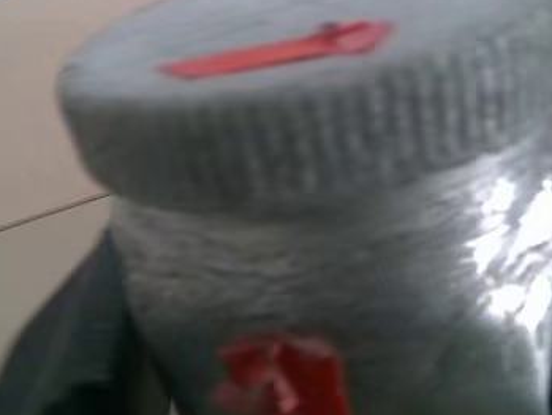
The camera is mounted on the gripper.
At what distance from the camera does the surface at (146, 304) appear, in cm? 6.4 cm
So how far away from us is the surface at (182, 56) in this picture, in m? 0.060 m
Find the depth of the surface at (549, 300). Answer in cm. 6.3 cm
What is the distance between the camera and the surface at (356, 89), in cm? 5.2 cm
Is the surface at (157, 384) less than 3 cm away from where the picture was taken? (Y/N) N
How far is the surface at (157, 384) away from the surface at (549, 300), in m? 0.044 m
